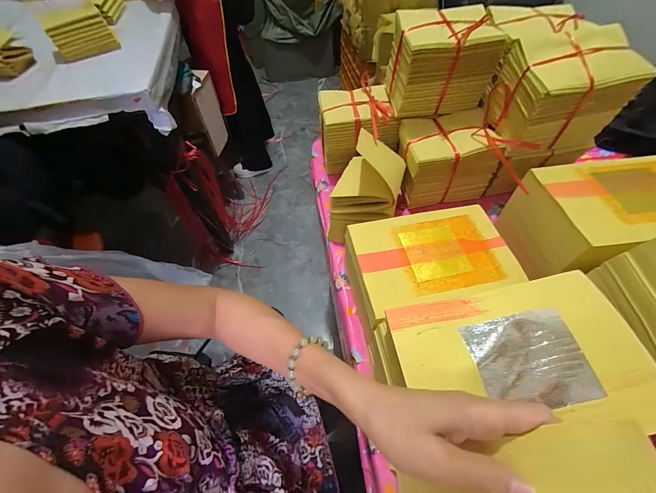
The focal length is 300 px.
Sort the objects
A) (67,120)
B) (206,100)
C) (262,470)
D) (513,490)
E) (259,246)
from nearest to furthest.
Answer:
(513,490) < (262,470) < (67,120) < (206,100) < (259,246)

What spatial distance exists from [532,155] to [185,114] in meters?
1.240

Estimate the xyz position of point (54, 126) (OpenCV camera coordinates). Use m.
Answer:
(-0.746, -0.327, 0.808)

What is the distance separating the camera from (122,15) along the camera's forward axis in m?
1.208

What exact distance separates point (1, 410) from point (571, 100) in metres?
0.684

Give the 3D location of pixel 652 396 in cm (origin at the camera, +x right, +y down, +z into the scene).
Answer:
(29.3, 13.6, 26.8)

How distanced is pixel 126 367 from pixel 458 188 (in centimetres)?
60.6

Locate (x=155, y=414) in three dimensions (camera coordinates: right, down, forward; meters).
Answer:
(-0.145, 0.141, 0.250)

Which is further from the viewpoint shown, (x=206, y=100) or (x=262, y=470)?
(x=206, y=100)

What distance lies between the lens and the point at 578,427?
0.569ft

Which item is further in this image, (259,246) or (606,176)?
(259,246)

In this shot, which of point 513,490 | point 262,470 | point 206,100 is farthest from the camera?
point 206,100

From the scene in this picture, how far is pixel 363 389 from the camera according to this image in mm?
226

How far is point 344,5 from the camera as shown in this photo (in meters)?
1.890

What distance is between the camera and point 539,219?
0.469 meters

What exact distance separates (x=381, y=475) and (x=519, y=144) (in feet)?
1.810

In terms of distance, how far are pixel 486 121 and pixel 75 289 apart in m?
0.674

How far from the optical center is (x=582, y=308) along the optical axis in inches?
12.36

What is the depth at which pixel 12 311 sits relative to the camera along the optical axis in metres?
0.189

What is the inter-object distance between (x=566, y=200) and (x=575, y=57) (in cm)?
20.9

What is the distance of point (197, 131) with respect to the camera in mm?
1292

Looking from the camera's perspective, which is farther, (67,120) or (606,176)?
(67,120)

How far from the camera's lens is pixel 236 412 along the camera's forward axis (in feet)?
1.591
